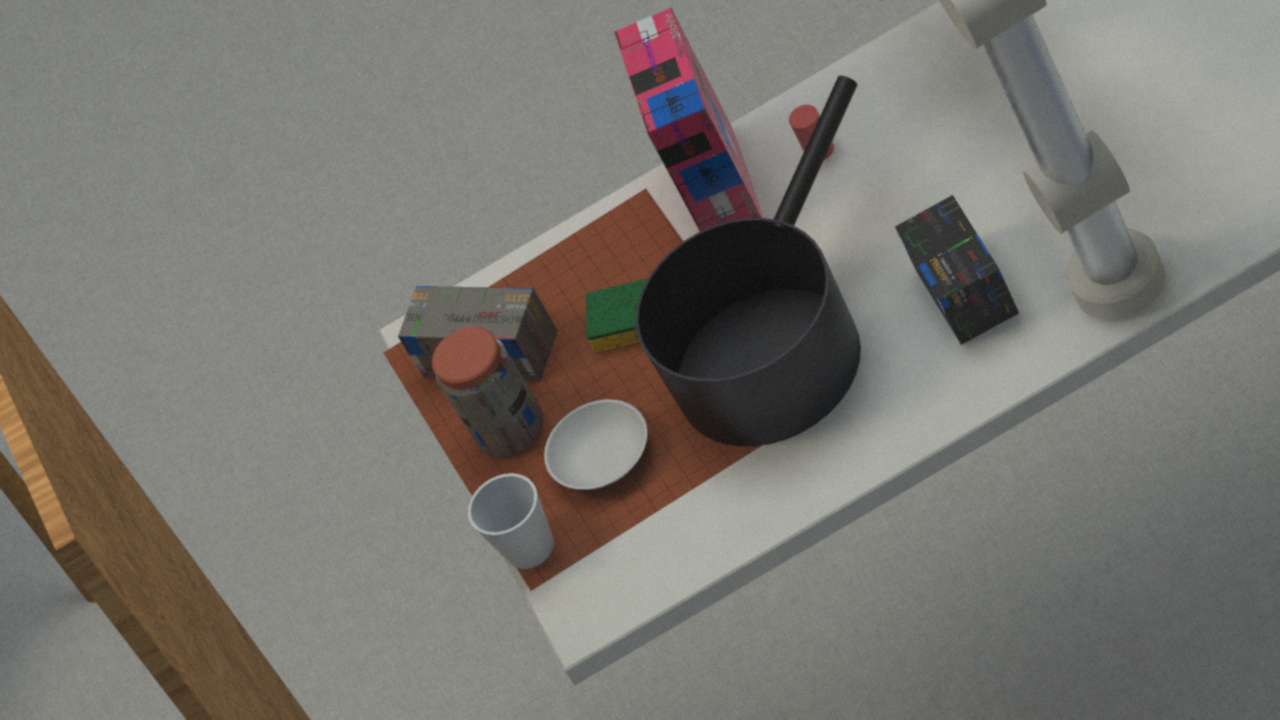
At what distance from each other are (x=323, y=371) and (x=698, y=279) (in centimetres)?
137.0

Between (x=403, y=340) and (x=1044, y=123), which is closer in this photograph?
(x=1044, y=123)

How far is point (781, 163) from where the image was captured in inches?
185.92

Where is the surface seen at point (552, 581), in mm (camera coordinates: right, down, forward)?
(-86, 218, 4493)

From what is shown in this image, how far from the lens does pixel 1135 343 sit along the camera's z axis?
4439mm

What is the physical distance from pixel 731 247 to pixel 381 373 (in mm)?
1339

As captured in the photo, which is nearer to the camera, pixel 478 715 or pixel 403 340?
pixel 403 340

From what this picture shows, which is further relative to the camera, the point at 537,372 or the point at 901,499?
the point at 901,499

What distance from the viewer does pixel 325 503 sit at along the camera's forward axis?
18.799ft

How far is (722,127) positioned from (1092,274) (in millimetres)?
440

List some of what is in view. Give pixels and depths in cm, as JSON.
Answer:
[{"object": "bowl", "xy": [595, 444], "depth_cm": 457.4}]

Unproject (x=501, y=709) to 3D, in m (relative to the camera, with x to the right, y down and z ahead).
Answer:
(-0.165, 0.416, 5.439)

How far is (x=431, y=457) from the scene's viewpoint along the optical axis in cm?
571.6

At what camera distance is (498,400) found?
454.1 centimetres

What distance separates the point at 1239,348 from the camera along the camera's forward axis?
5.388 meters

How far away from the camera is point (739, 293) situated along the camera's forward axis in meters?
4.615

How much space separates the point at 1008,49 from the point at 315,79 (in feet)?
7.050

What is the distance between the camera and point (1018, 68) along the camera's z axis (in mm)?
4211
